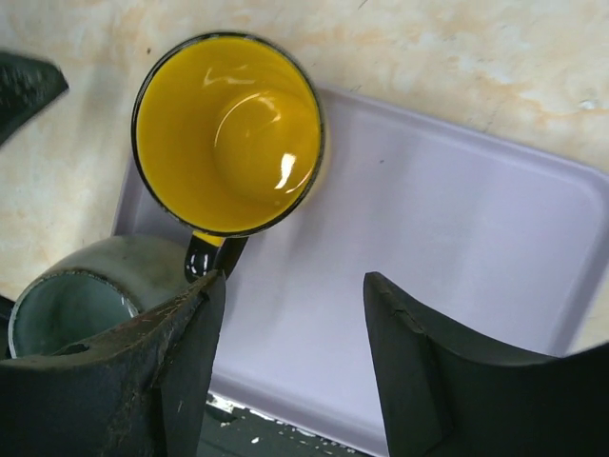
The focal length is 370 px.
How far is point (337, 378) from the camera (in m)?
0.259
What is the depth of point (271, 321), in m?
0.260
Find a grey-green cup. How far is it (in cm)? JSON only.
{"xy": [117, 278], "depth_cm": 17.9}
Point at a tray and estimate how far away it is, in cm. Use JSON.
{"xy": [485, 226], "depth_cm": 23.4}
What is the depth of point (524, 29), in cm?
21.9
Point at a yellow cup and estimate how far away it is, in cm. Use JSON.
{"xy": [229, 126], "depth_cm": 24.1}
